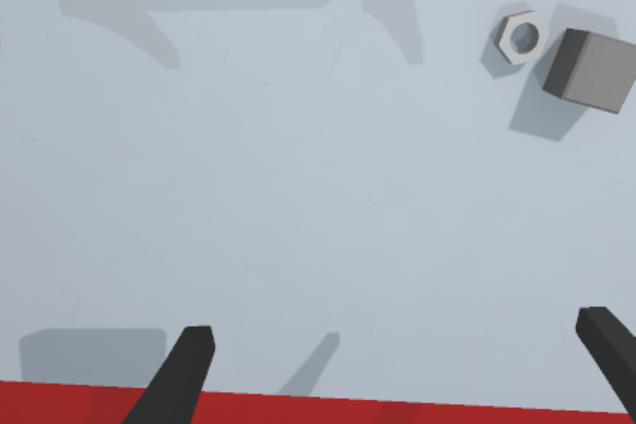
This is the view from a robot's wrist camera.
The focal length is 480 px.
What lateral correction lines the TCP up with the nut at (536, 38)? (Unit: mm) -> 72 mm to the right.
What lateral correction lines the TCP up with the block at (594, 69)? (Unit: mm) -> 91 mm to the right.
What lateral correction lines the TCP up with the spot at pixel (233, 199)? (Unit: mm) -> 73 mm to the left.
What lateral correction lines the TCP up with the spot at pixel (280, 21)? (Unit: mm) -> 41 mm to the left.
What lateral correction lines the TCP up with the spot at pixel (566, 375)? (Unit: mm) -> 129 mm to the right.
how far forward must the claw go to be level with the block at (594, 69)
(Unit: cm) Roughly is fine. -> ~11 cm.
